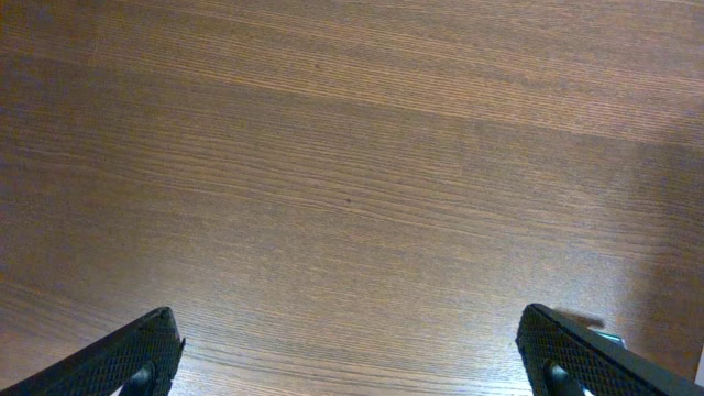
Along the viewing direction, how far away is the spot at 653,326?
About 0.318 metres
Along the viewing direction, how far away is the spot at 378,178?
About 0.329 metres
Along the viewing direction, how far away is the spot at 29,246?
About 0.351 metres
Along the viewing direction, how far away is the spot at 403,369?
About 0.333 metres
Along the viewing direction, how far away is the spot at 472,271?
About 0.326 metres
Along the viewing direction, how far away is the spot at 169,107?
About 0.339 metres
